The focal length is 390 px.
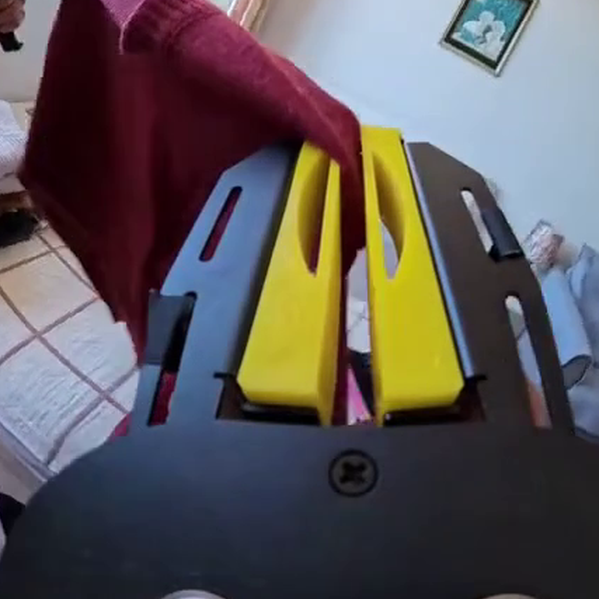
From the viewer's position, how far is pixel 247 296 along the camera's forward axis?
0.257ft

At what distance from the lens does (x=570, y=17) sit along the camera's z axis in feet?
5.597

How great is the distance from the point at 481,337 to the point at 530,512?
3.3 cm

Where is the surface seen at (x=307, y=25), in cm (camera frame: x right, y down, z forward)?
(0.7, -183.9, 223.5)

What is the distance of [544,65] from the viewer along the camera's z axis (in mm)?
1919

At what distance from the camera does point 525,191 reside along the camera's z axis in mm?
2327

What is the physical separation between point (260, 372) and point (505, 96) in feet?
9.092

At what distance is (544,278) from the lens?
2269mm

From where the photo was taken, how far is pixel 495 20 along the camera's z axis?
1.887 meters

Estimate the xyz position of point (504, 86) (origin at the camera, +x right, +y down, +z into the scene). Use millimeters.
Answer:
(1353, -1350, 2069)

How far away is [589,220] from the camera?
2279 mm

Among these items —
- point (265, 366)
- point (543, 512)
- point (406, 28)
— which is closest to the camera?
point (543, 512)

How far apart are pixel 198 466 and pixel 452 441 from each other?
0.036m

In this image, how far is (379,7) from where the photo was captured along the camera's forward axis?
205.4cm

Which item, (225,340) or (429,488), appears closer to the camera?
(429,488)

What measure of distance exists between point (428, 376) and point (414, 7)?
279.4 centimetres

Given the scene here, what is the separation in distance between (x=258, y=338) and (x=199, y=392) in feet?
0.047

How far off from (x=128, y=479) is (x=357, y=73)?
2.741 metres

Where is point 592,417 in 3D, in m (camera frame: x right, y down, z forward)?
(1.623, 0.805, 1.881)

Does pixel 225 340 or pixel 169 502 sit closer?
pixel 169 502

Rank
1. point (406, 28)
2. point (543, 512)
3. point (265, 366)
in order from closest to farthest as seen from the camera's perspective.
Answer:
point (543, 512)
point (265, 366)
point (406, 28)

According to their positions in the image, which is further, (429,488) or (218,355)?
(218,355)

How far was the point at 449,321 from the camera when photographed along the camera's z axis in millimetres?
71
